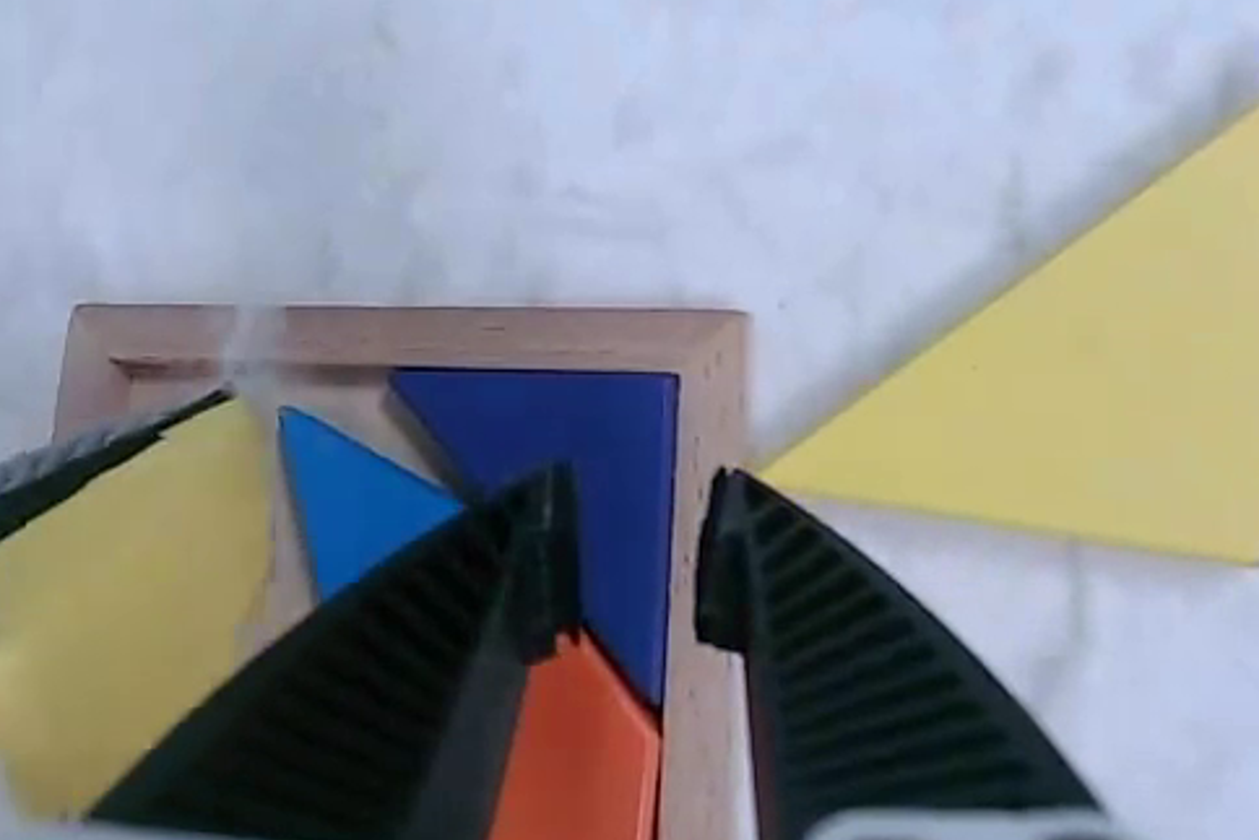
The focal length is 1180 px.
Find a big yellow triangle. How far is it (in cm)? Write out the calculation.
Position in the image: (1104, 375)
Opposite edges: (1033, 268), (1248, 565)
Size in the image = √((1248 - 1033)² + (565 - 268)²) = 367 px
Actual size ≈ 4.9 cm
Depth = focal length × actual size / size in the image = 1180 × 4.9 / 367 = 15.8 cm
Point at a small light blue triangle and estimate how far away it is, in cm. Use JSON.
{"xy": [352, 492], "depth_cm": 18.9}
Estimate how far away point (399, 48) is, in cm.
21.4
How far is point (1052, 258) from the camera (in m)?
0.171
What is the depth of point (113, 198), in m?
0.226
